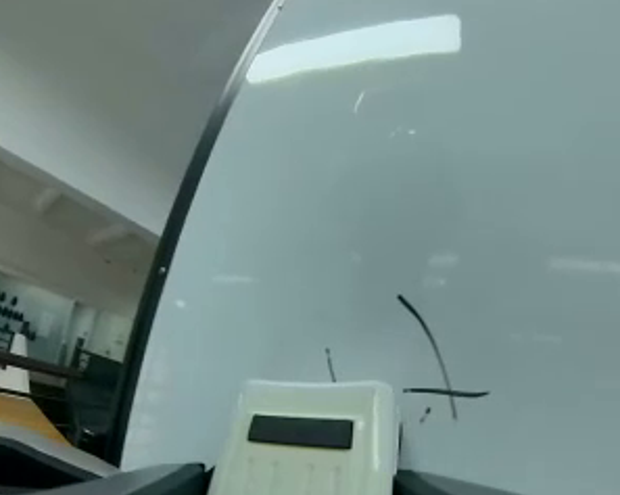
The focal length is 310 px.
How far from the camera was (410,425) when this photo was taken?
0.093 m

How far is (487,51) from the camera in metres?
0.165

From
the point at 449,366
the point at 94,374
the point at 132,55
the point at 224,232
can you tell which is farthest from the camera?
the point at 132,55

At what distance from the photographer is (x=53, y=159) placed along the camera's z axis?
1.672 meters

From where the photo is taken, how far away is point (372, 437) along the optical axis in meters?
0.075

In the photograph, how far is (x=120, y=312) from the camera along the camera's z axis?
3672mm

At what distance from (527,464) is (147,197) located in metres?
2.625

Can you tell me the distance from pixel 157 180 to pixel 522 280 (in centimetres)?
264.7

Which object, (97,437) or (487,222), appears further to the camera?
(97,437)

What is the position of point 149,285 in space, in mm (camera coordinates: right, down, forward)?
(-108, 22, 196)

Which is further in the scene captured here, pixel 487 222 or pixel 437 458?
pixel 487 222

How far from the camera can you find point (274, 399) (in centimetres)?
8.6

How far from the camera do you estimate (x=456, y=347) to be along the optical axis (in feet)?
0.328

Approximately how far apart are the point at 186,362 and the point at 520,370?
153 millimetres

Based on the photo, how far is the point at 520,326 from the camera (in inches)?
3.68

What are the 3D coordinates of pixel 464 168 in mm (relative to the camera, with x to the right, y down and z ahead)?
(68, -37, 134)

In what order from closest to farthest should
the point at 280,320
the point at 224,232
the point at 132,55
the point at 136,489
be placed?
1. the point at 136,489
2. the point at 280,320
3. the point at 224,232
4. the point at 132,55

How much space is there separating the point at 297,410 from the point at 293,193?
0.391 feet

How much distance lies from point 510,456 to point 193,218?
21.2 cm

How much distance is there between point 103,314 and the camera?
3.628 meters

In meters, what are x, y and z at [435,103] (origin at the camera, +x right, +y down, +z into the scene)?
(0.066, -0.078, 0.161)

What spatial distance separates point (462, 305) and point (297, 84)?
0.197 metres

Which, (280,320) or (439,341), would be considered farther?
(280,320)
